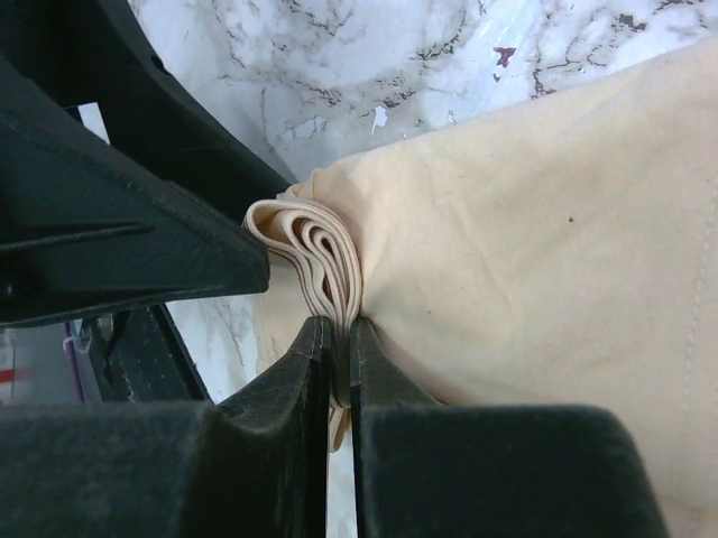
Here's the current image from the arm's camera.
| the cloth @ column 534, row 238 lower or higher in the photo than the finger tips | higher |
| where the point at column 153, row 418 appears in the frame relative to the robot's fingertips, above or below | below |
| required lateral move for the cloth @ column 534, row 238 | right |
